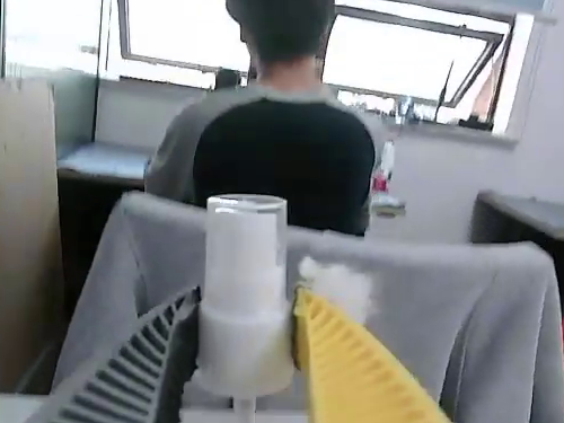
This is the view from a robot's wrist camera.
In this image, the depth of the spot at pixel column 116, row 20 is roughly 7 ft.
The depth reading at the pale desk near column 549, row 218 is 6 ft.
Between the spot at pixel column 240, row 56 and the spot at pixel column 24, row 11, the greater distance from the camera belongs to the spot at pixel column 240, row 56.
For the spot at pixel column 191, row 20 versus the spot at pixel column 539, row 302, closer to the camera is the spot at pixel column 539, row 302.
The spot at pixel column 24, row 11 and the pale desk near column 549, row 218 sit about 6 ft from each other.
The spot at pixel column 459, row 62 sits 7 ft from the camera.
